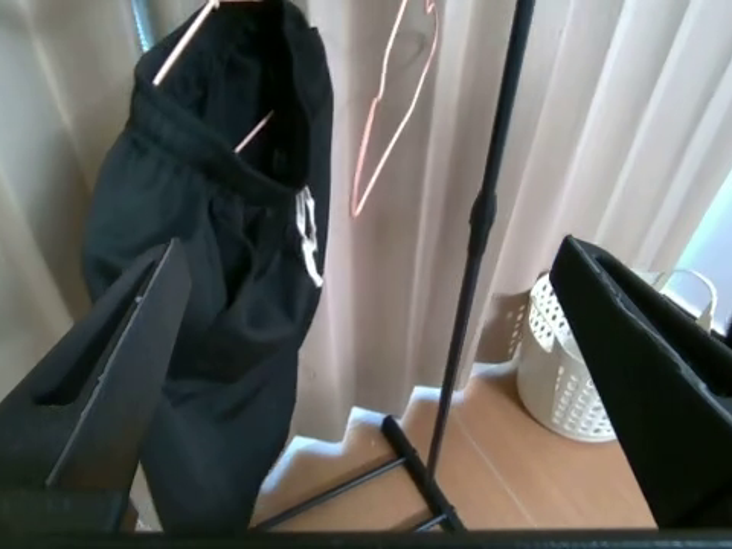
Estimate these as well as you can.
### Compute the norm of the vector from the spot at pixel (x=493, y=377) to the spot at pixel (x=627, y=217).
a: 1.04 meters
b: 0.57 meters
b

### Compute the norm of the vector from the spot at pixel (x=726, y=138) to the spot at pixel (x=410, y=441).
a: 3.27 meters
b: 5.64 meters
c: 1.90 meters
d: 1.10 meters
d

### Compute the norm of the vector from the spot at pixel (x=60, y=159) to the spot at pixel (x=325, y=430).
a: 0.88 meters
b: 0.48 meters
a

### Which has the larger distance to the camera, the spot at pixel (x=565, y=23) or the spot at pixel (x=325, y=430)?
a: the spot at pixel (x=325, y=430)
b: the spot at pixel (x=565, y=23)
a

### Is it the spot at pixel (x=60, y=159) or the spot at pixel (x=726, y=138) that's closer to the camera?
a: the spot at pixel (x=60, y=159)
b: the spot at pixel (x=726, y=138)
a

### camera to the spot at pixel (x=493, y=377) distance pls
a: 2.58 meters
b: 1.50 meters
b

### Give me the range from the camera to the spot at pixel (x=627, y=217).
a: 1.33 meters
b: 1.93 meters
a

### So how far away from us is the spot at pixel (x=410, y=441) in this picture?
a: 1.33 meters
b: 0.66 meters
a

